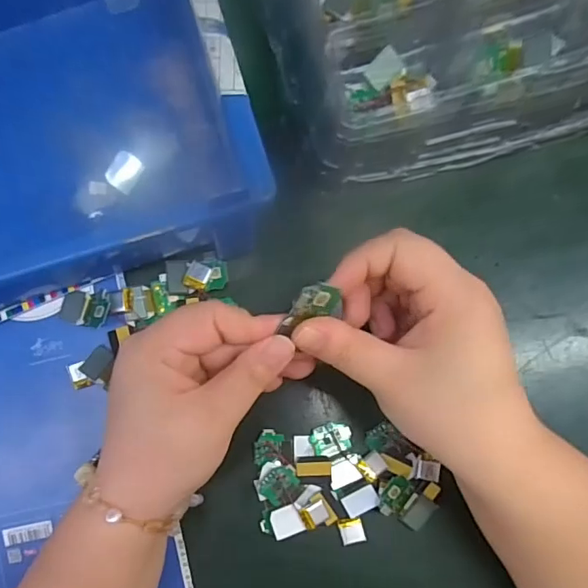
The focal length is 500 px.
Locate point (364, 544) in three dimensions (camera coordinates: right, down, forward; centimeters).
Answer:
(4.4, 15.8, 29.7)

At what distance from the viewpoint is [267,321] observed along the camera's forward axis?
23.7 cm

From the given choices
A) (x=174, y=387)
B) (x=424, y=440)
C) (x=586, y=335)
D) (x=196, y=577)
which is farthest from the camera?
(x=586, y=335)

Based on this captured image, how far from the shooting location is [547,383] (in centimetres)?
33.4

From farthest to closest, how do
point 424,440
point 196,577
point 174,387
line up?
point 196,577 → point 424,440 → point 174,387

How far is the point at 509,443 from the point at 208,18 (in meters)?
0.267

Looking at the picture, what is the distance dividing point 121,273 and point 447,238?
20.8cm

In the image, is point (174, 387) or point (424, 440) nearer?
point (174, 387)

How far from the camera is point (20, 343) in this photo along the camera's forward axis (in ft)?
1.010

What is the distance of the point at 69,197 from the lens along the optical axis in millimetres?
322

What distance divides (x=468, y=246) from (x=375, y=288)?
101mm

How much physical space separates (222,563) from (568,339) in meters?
0.259

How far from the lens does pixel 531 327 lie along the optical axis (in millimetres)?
339

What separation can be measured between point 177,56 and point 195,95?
0.098 feet

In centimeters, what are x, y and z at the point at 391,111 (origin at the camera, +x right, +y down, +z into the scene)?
(4.9, -9.3, 31.3)

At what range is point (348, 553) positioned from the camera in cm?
29.5

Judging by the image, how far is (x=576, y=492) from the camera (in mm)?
245

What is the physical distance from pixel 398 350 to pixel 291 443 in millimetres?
107

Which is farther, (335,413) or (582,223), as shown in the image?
(582,223)

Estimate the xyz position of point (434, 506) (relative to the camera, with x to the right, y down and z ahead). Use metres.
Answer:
(0.086, 0.134, 0.306)

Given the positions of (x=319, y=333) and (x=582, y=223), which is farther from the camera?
(x=582, y=223)

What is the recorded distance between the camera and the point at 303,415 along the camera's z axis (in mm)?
313

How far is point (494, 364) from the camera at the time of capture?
238mm
